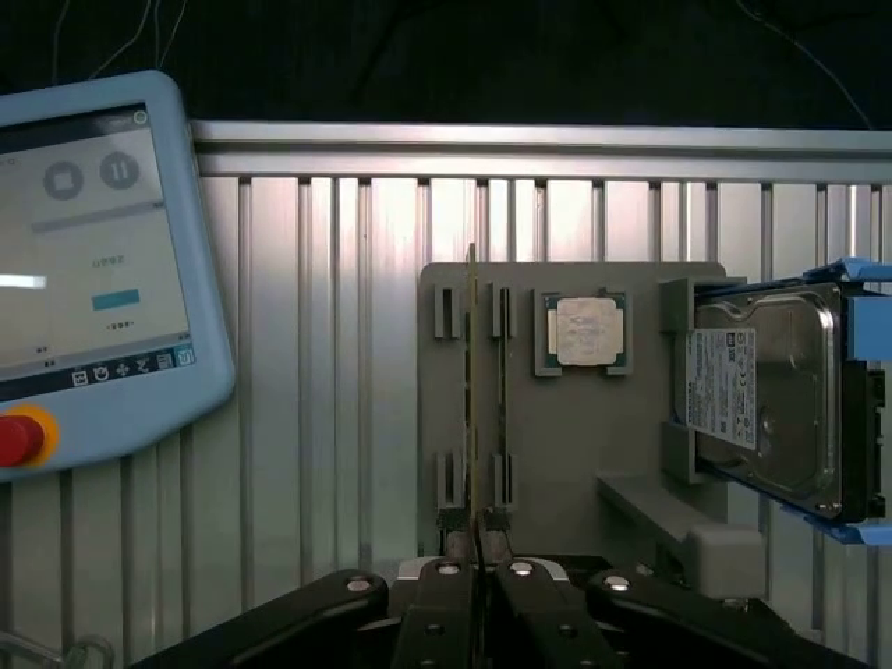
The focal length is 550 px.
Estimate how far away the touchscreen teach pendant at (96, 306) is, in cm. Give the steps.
Actual size ≈ 22.7 cm
Endpoints: (60, 87), (122, 455)
Apparent size = √((122 − 60)² + (455 − 87)²) = 373 px
Depth = focal length × actual size ÷ apparent size = 550 × 22.7 ÷ 373 = 33.5 cm
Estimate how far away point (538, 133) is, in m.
0.373
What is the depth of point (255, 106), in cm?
116.5
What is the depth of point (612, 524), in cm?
36.7
